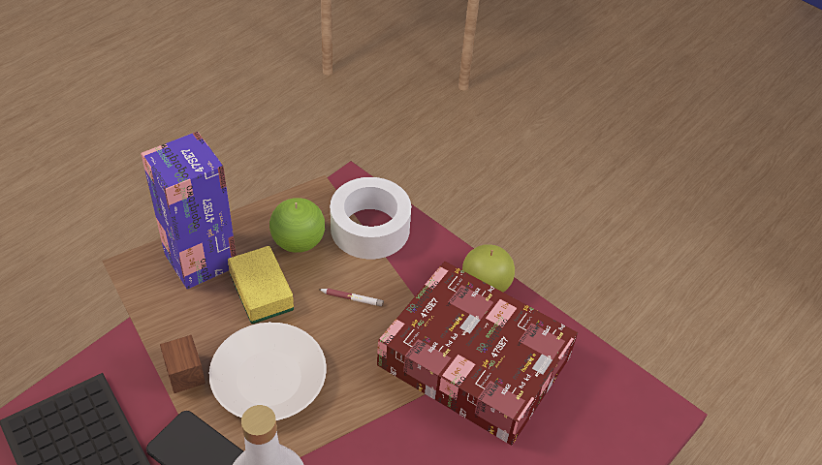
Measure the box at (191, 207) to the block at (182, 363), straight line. 19.4 cm
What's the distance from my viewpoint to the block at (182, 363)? 116.0 cm
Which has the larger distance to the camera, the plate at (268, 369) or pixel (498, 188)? pixel (498, 188)
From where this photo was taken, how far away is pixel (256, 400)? 117.8 cm
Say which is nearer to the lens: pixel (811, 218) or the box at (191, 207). the box at (191, 207)
